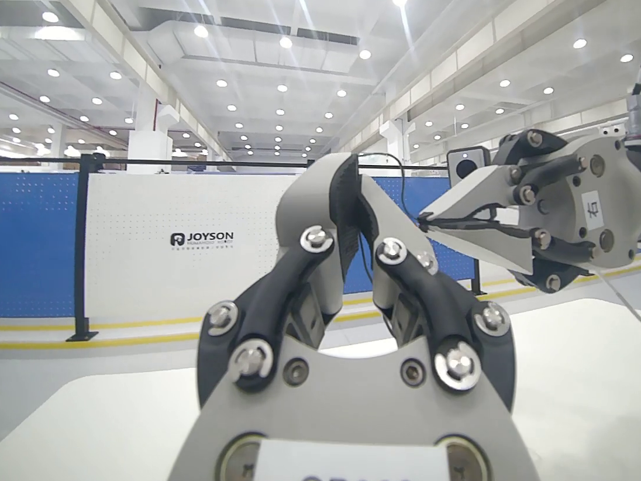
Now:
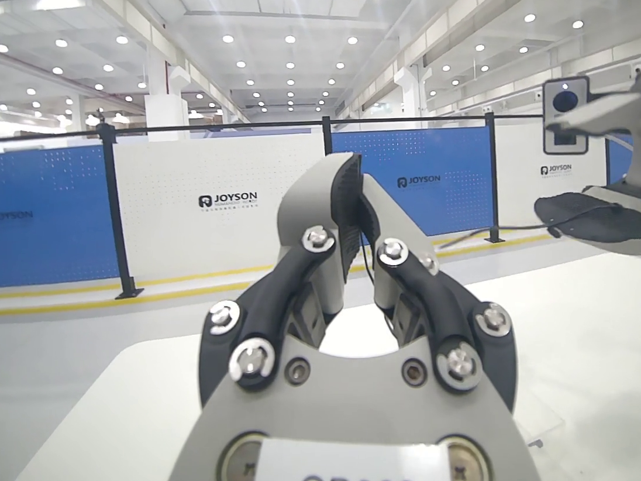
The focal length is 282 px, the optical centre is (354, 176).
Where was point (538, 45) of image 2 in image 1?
[513, 107]
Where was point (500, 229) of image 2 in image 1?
[482, 282]
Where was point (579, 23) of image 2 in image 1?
[549, 90]
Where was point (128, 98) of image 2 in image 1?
[113, 132]
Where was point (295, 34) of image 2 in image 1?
[287, 84]
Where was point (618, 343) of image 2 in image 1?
[595, 385]
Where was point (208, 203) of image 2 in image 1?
[180, 242]
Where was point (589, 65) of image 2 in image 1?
[560, 127]
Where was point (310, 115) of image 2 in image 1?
[296, 159]
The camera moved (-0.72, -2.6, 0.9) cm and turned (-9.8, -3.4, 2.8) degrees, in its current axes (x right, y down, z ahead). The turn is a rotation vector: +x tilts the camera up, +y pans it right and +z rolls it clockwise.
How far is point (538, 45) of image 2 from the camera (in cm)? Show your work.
In image 1: (513, 107)
Lens distortion: small
With the camera's turn undone = (513, 107) rotated by (9.8, 3.4, -2.8) degrees = (542, 40)
Disparity in y = 40 - 45 = -5 px, too small to triangulate
Depth by eye ≈ 555.3 cm
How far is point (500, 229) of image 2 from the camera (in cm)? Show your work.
In image 1: (482, 282)
Lens distortion: small
With the camera's turn undone = (482, 282) rotated by (9.8, 3.4, -2.8) degrees = (500, 225)
Disparity in y = 225 - 229 = -4 px, too small to triangulate
Depth by eye ≈ 253.6 cm
